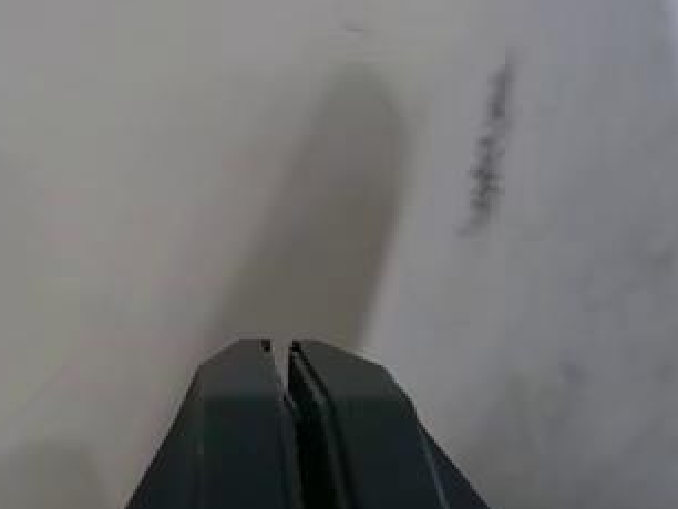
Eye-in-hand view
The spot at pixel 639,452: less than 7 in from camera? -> yes
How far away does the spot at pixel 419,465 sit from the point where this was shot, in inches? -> 2.8 in
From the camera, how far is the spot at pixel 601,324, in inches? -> 3.7 in
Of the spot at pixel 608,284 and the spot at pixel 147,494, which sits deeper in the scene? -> the spot at pixel 608,284
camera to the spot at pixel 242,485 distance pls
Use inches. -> 2.6 in
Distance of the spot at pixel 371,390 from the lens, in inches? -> 3.1 in
